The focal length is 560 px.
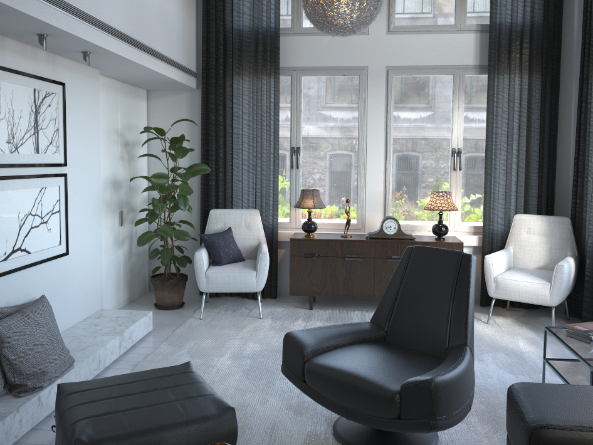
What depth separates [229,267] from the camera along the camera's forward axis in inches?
175

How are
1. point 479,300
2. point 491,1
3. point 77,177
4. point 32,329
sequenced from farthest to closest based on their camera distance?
1. point 479,300
2. point 491,1
3. point 77,177
4. point 32,329

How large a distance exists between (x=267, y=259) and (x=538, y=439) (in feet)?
9.10

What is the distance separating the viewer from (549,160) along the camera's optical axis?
185 inches

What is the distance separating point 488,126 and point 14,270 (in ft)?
12.2

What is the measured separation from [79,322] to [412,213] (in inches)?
113

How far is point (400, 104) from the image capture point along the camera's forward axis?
488cm

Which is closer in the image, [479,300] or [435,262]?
[435,262]

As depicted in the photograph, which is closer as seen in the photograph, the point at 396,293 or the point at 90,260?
the point at 396,293

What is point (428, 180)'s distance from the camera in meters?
4.93

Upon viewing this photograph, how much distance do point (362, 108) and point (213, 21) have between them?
1514 millimetres

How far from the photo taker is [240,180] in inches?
196

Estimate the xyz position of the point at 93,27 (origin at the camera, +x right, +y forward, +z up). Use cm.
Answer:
(-112, 301, 107)

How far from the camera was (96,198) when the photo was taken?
3.96 m

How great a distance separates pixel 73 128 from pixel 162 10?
1.16 metres

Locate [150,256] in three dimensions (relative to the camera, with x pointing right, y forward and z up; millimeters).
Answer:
(-1225, 4662, -280)

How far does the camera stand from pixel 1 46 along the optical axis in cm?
285

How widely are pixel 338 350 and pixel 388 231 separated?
209 cm

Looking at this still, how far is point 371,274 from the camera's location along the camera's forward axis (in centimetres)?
456

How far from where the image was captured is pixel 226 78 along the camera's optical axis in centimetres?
491

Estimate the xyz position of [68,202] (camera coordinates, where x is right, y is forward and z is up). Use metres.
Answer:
(-1.47, 3.58, 0.13)

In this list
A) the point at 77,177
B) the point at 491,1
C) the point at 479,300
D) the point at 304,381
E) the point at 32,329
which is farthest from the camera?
the point at 479,300

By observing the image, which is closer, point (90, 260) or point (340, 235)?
point (90, 260)
